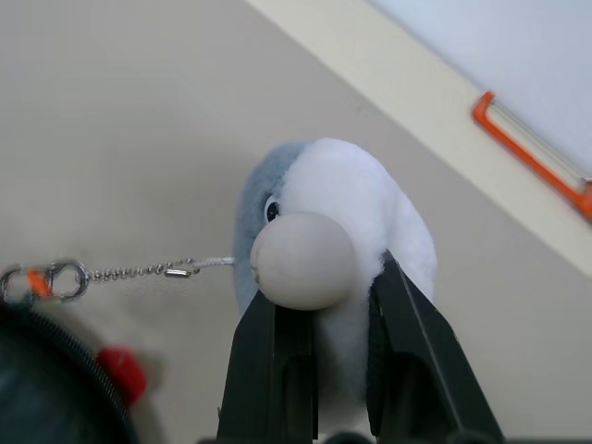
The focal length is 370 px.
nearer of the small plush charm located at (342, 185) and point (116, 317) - the small plush charm located at (342, 185)
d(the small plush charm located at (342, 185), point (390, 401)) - 4cm
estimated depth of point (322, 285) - 7cm
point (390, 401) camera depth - 7cm
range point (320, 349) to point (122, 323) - 15cm
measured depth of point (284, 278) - 7cm
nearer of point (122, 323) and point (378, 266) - point (378, 266)
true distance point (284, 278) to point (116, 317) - 15cm
